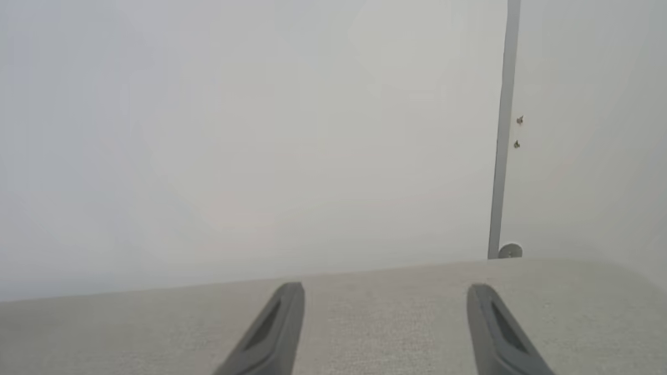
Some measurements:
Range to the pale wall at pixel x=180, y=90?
The pale wall at pixel x=180, y=90 sits about 570 mm away.
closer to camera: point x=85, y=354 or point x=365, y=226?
I'd say point x=85, y=354.
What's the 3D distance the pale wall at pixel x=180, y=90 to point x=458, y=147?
approx 380 mm
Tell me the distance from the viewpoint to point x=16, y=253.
Depth: 663 mm.
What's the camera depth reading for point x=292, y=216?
Close to 629 mm.
